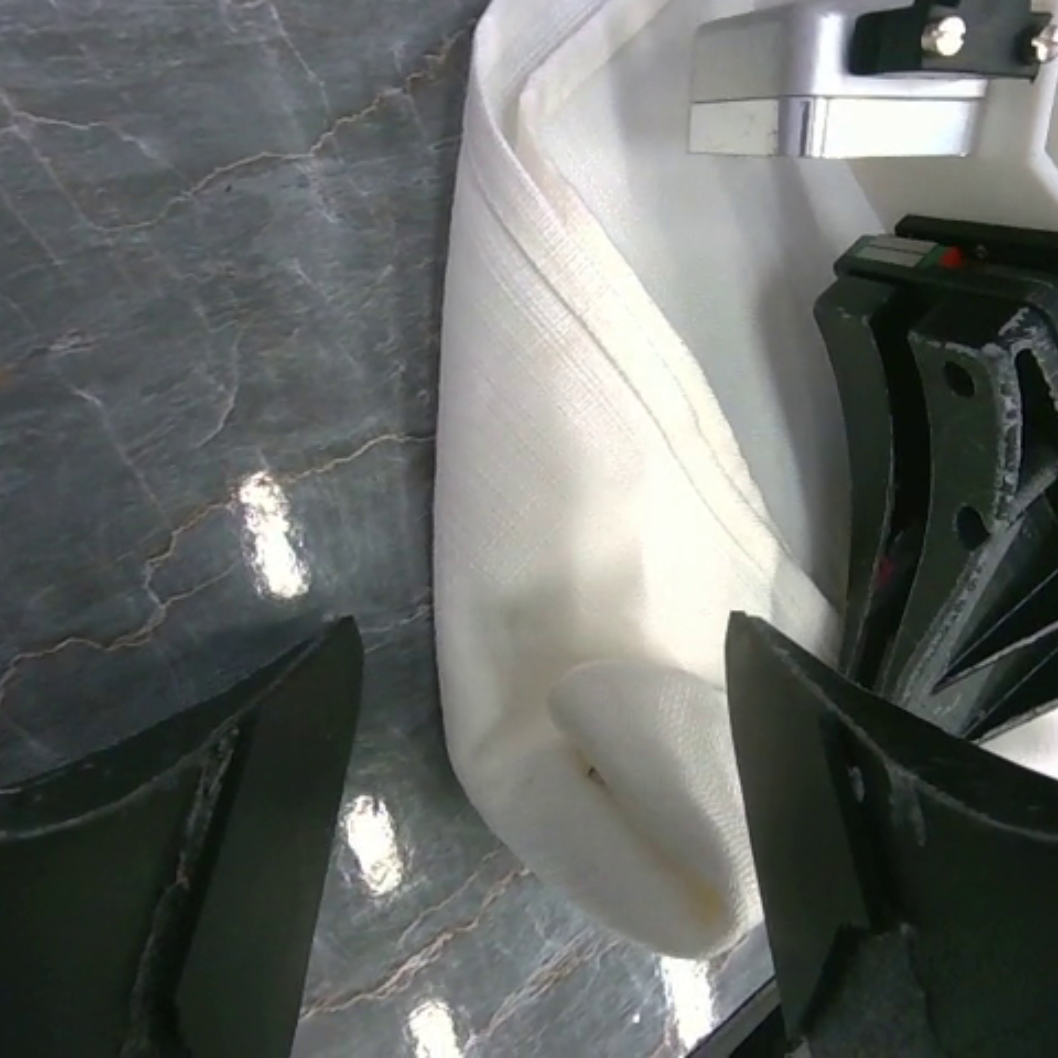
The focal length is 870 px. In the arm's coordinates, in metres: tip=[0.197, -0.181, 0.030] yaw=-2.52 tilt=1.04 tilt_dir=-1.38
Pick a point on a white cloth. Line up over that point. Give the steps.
White cloth: at (638, 395)
Where the gripper would land: (487, 632)
Error right in the image: about 0.026 m
Error up in the image: about 0.045 m
Image right, in the arm's axes = (cos(yaw), sin(yaw)) = (cos(-2.52), sin(-2.52)) = (-0.813, -0.582)
Image up, in the arm's axes = (-sin(yaw), cos(yaw)) = (0.582, -0.813)
Move = error right * image right + error up * image up = 0.026 * (-0.813, -0.582) + 0.045 * (0.582, -0.813) = (0.005, -0.052) m
New position = tip + move = (0.197, -0.181) + (0.005, -0.052) = (0.202, -0.233) m
Distance to move = sqrt(0.005^2 + (-0.052)^2) = 0.052 m
Already lined up (within 0.02 m)? 0.052 >= 0.02, so no
